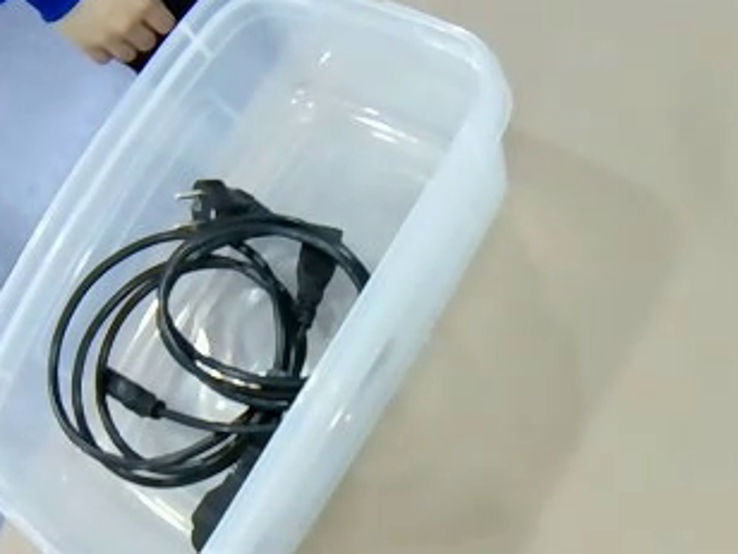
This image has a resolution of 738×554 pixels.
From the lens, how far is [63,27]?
76.4 centimetres

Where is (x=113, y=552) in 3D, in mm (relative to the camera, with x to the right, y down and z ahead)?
(-145, 147, 452)

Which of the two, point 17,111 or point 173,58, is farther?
point 17,111

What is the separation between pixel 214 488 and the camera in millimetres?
450

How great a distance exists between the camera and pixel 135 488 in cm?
51.8

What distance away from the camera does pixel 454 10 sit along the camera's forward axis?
582mm

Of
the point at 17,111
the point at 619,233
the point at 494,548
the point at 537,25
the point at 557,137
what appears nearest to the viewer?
the point at 494,548

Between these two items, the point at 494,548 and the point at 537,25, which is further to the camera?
the point at 537,25

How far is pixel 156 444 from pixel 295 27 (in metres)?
0.265

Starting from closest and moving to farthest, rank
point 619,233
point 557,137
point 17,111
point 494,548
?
point 494,548
point 619,233
point 557,137
point 17,111

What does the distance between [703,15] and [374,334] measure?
12.16 inches

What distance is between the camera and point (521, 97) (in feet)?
1.762

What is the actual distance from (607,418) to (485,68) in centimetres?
19.3

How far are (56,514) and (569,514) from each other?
0.932 feet

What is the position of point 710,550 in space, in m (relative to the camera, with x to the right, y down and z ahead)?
(0.172, 0.137, 0.400)

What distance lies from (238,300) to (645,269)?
24.7 cm

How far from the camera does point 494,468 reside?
0.456m

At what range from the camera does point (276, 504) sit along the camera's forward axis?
39.3 centimetres

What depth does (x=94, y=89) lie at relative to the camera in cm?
202.1

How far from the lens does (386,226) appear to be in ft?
1.728

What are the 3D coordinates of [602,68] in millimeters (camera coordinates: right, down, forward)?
(143, -134, 525)

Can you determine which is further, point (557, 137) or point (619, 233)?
point (557, 137)

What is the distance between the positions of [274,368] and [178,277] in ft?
0.280
